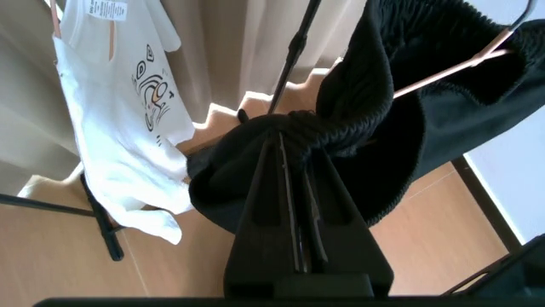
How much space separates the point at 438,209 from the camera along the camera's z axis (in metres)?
1.39

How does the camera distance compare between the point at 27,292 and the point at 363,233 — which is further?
the point at 27,292

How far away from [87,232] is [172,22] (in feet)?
3.17

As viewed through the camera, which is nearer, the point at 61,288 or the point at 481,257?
the point at 61,288

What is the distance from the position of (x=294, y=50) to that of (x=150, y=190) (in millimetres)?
412

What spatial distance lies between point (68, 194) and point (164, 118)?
770mm

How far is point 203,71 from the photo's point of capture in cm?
100.9

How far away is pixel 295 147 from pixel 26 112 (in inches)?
33.02

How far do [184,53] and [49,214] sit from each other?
0.94 m

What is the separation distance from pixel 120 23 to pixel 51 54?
33.1 centimetres

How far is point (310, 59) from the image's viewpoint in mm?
1261

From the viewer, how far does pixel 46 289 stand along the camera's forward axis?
1063 millimetres

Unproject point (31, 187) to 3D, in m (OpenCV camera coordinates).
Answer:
(-1.005, 0.147, 1.150)

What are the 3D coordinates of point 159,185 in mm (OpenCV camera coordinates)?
(-178, 53, 441)

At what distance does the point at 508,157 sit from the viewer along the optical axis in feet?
3.94

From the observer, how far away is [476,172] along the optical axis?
4.488ft

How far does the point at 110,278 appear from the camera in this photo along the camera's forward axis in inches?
43.48

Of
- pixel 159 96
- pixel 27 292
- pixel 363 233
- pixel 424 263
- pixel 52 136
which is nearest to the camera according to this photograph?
pixel 363 233

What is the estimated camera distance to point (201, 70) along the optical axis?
3.171ft

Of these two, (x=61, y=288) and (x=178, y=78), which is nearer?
(x=178, y=78)

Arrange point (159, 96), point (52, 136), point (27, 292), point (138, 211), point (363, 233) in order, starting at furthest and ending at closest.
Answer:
1. point (27, 292)
2. point (52, 136)
3. point (159, 96)
4. point (138, 211)
5. point (363, 233)

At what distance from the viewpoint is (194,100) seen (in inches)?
40.41

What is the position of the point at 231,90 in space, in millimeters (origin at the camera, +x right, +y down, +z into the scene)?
(-172, -262, 1185)
